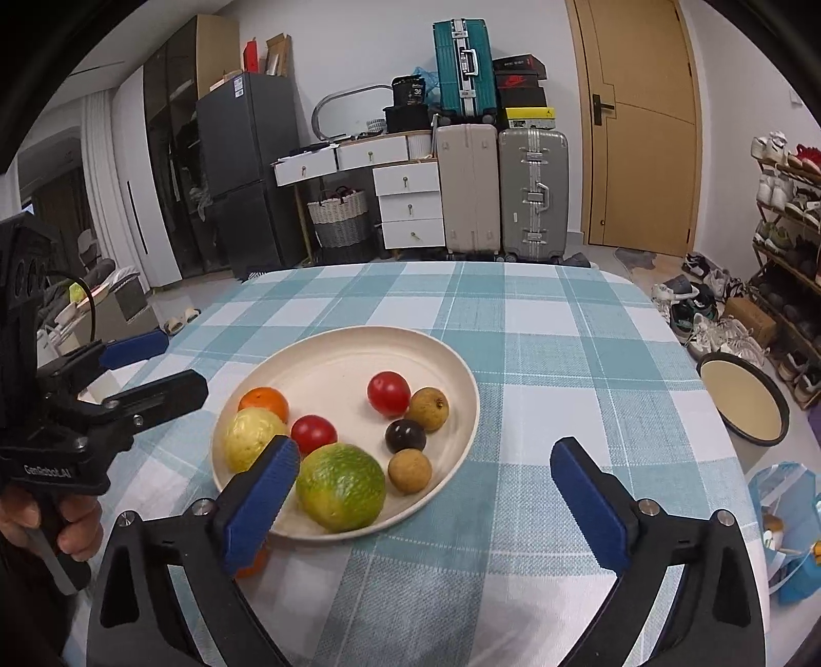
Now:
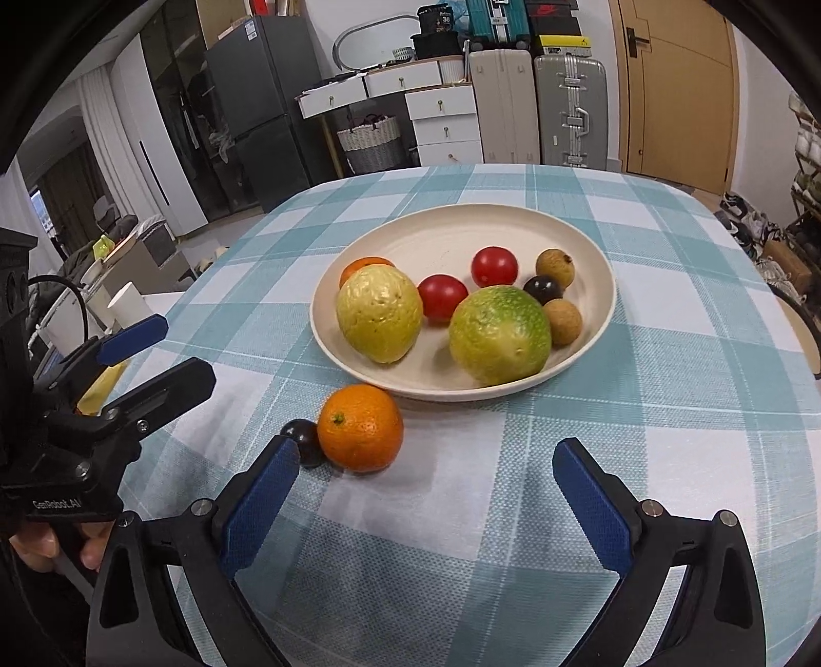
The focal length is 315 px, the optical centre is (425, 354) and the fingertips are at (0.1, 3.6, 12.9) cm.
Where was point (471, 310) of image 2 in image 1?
[304, 472]
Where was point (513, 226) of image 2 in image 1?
[411, 350]
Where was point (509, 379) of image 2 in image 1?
[338, 531]
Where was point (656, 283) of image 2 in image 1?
[551, 405]
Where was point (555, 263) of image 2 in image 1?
[425, 407]
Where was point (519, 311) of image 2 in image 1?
[338, 479]
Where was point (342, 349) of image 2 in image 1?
[226, 478]
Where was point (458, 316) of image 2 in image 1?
[300, 472]
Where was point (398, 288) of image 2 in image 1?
[263, 436]
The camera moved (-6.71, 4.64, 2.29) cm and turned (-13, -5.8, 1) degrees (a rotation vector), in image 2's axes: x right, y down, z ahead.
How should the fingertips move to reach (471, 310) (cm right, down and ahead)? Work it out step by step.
Same point in image 1: (304, 472)
Lens distortion: too large to triangulate
Depth ≈ 14.1 cm
Right of the camera = (x − centre x) × depth / focal length = (471 − 425) × 14.1 / 315 = 2.1 cm
Down from the camera = (y − centre y) × depth / focal length = (310 − 354) × 14.1 / 315 = -2.0 cm
From the fingertips = (right, down, depth) − fingertips = (2.1, -2.0, 14.1) − (0.1, 3.6, 12.9) = (2.0, -5.6, 1.2) cm
Is that point where the fingertips would close? no
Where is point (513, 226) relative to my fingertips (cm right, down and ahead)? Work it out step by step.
Same point in image 1: (411, 350)
Lens distortion: too large to triangulate
Depth ≈ 25.9 cm
Right of the camera ≈ 7.9 cm
Down from the camera ≈ -11.5 cm
From the fingertips = (right, down, depth) − fingertips = (7.9, -11.5, 25.9) − (0.1, 3.6, 12.9) = (7.8, -15.1, 13.0) cm
Is that point where the fingertips would close? no
